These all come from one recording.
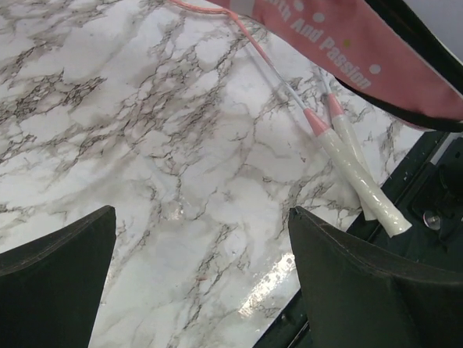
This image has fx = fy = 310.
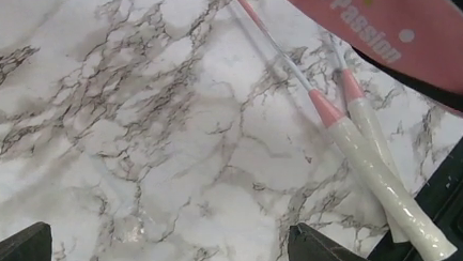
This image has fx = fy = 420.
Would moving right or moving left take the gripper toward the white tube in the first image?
right

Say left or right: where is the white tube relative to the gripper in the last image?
right

